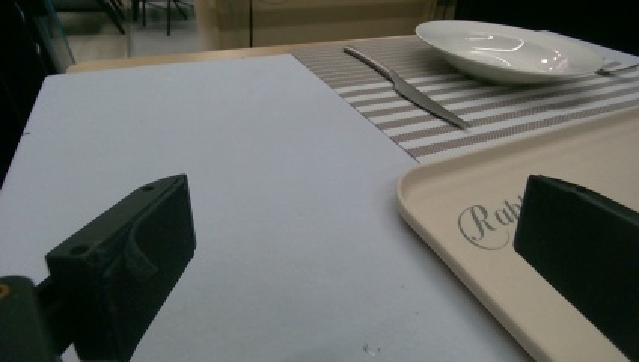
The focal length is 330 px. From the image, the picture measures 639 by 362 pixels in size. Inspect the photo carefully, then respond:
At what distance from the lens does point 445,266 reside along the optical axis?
0.564 ft

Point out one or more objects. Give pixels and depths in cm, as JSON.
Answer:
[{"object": "knife", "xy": [407, 89], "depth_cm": 35.3}]

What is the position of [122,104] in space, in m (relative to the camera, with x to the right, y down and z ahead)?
(-0.178, -0.069, 0.294)

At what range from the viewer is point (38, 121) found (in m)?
0.26

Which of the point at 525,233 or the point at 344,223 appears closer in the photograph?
the point at 525,233

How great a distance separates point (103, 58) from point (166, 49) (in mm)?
444

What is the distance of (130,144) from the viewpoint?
0.25 meters

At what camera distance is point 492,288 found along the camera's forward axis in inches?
6.23

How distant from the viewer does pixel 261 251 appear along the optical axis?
17.4 centimetres

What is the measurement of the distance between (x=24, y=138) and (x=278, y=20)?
1.45m

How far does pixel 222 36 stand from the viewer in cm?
141.8

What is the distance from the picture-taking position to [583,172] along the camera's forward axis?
246 millimetres

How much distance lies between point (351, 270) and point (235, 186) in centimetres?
9.5

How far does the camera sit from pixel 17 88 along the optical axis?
3.171 ft

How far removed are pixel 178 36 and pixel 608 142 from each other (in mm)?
3144

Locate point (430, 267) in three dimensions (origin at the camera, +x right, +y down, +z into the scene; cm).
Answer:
(5.8, 4.5, 17.1)

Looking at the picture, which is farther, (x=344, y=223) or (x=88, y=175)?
(x=88, y=175)

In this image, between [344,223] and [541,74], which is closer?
[344,223]
